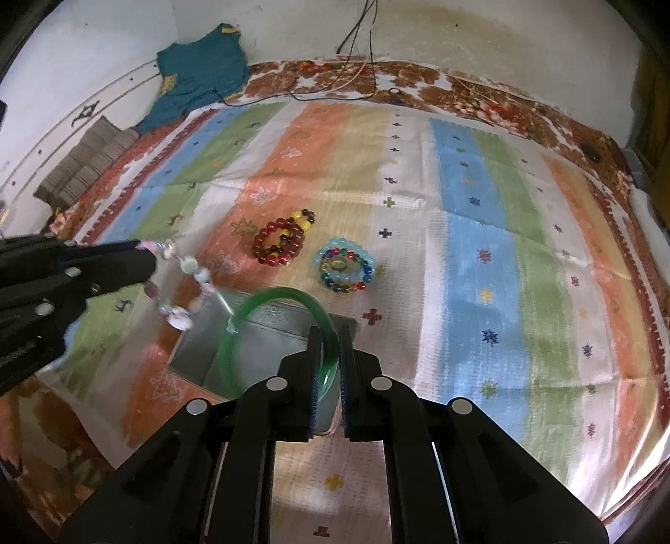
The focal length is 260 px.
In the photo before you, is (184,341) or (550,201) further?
(550,201)

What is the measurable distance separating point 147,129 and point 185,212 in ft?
1.994

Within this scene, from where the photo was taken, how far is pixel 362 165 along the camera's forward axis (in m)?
0.410

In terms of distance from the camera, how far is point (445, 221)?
32.6 centimetres

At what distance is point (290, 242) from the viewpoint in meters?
0.319

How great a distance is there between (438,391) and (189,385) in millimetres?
248

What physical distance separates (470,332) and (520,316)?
8.5 centimetres

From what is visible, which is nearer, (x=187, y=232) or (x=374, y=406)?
(x=374, y=406)

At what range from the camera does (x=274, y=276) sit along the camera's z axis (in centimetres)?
30.0

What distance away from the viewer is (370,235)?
1.075 ft

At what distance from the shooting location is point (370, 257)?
306mm

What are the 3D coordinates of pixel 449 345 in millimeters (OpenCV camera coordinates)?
(119, 75, 241)

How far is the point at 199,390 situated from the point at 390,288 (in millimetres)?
235

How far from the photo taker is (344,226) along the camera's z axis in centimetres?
33.8

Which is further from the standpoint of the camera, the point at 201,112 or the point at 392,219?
the point at 201,112

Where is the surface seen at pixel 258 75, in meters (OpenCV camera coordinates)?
(-0.284, -0.742, 0.725)

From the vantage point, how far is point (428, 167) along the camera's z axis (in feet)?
1.346
